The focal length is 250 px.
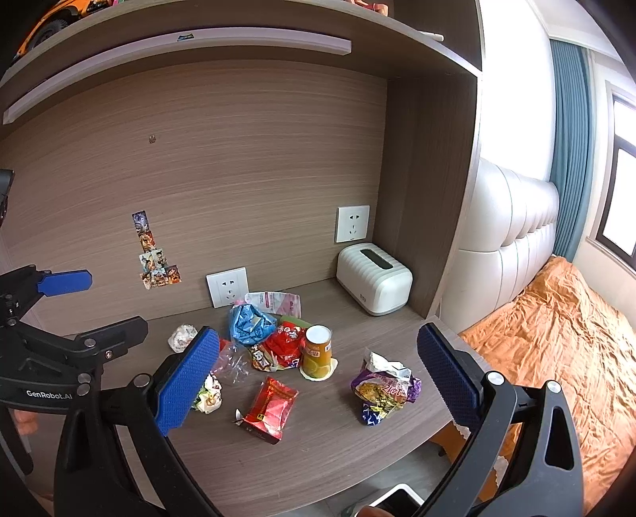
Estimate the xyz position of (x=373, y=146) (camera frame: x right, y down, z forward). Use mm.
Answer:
(127, -256, 494)

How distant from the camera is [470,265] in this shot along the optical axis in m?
0.614

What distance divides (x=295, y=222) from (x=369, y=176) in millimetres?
202

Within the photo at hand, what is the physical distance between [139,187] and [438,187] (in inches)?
21.24

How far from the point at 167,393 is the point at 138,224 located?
0.419 metres

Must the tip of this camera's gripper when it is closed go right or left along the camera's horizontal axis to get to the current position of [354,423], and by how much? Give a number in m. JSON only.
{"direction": "right", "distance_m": 0.055}

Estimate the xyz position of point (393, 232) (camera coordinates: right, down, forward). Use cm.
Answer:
(17.7, -6.8, 54.5)

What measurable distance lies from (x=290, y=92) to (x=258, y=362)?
0.478 m

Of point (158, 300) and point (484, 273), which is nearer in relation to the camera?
point (158, 300)

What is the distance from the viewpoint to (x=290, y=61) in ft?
1.084

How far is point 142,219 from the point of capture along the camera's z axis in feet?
1.167

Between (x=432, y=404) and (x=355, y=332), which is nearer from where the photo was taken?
(x=432, y=404)

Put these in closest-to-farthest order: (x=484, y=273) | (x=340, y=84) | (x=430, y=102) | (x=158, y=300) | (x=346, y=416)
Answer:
(x=346, y=416)
(x=430, y=102)
(x=340, y=84)
(x=158, y=300)
(x=484, y=273)

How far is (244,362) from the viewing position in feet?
1.227

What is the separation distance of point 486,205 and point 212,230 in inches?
27.64

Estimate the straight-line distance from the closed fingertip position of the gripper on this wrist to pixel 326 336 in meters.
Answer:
0.229

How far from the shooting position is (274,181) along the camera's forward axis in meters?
0.441

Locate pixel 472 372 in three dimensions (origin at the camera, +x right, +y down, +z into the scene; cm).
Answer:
(5.6, 4.0, 6.8)

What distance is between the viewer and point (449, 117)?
32.8cm

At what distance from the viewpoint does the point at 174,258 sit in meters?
0.421

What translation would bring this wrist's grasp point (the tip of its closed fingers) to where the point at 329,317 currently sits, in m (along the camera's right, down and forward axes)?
(0.025, 0.081, 0.374)

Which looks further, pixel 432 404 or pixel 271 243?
pixel 271 243

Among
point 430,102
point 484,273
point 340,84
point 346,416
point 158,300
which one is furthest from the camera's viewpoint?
point 484,273

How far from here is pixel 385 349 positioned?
1.409 feet

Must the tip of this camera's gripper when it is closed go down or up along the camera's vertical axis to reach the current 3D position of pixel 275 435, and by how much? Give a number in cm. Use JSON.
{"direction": "down", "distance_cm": 19.1}

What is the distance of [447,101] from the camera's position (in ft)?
1.039

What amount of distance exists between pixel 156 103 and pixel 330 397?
0.556 metres
